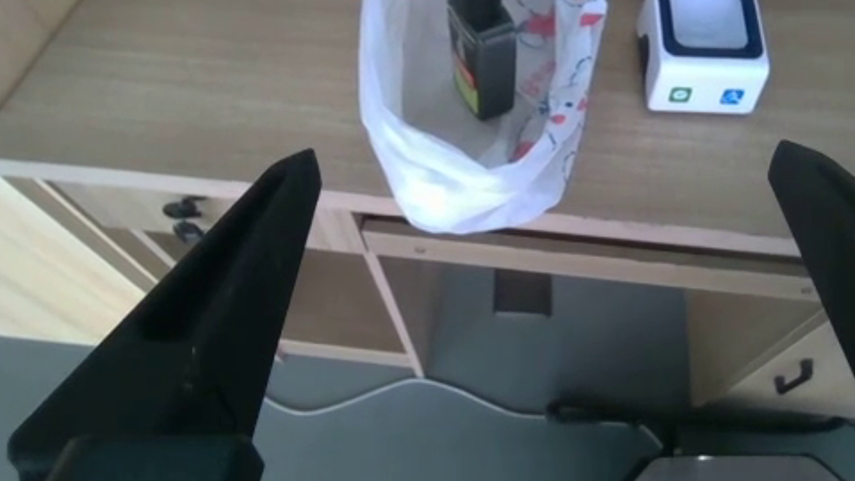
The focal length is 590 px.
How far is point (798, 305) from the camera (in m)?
0.71
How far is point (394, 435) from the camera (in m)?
1.07
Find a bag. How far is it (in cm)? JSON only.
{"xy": [435, 163], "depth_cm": 40.3}
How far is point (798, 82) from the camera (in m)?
0.56
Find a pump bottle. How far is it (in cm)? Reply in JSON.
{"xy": [480, 38], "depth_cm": 44.9}
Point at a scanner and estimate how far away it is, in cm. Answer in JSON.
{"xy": [706, 41], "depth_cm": 50.3}
